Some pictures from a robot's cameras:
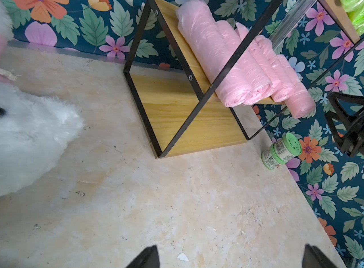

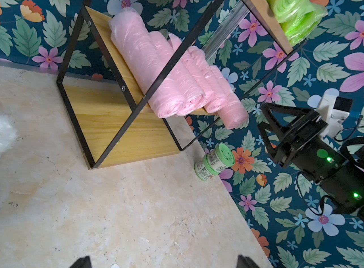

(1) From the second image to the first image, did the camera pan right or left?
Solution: Left.
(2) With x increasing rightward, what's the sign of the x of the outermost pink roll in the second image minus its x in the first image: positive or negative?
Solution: Negative.
